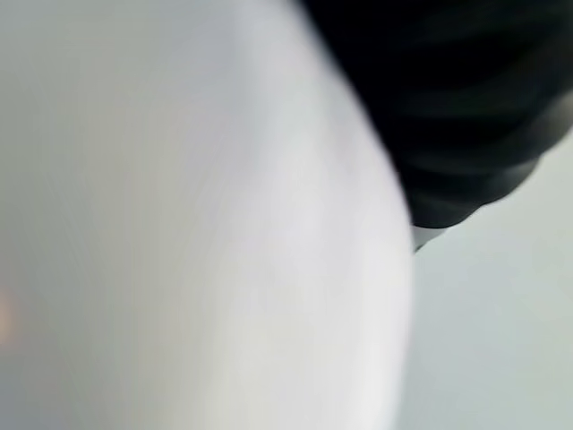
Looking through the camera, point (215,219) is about 0.099 m away.
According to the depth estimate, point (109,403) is 0.074 m from the camera.
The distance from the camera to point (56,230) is 0.074 m.
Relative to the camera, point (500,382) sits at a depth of 0.514 m.
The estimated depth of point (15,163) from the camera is 0.073 m.
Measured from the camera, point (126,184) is 0.084 m away.
